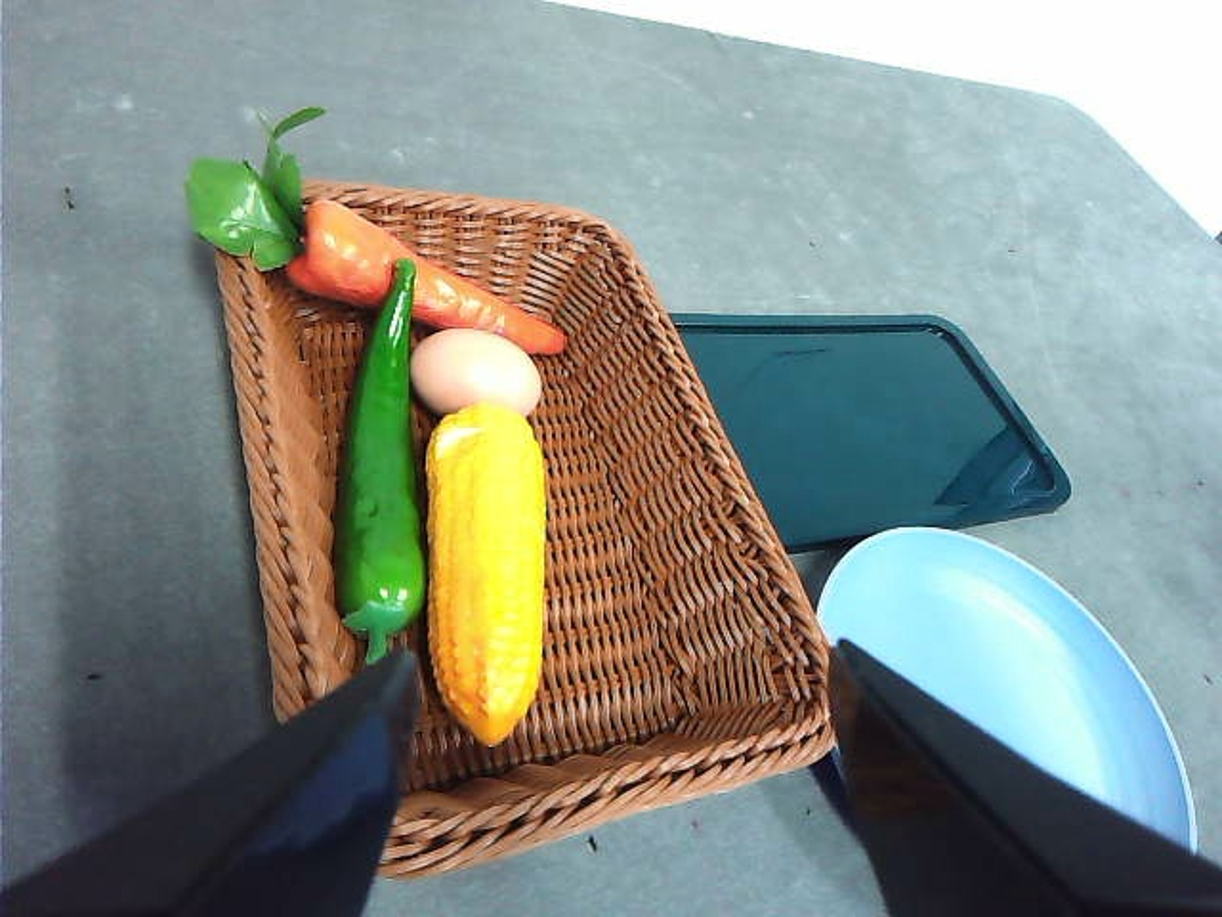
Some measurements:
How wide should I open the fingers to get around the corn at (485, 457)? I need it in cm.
4.2 cm
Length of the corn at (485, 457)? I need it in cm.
13.7 cm
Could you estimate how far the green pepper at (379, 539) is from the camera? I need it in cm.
32.1 cm
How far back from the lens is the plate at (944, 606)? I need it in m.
0.466 m
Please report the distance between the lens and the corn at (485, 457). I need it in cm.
34.5 cm
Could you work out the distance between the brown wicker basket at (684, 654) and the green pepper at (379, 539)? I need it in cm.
13.8 cm
